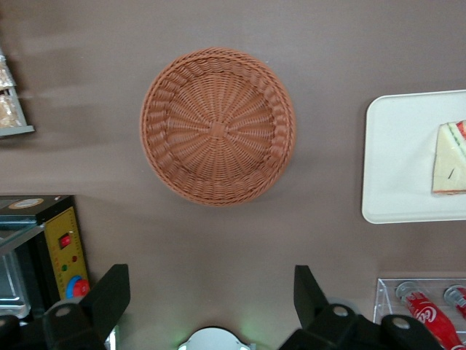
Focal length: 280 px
Input: Keeping the tray near 403,122 where it is, which way must the basket near 219,124 be moved to reach it, right or left?
Output: Right.
Input: Does the basket near 219,124 exceed the width that fits between gripper fingers opened to 65 centimetres? Answer yes or no.
Output: No.
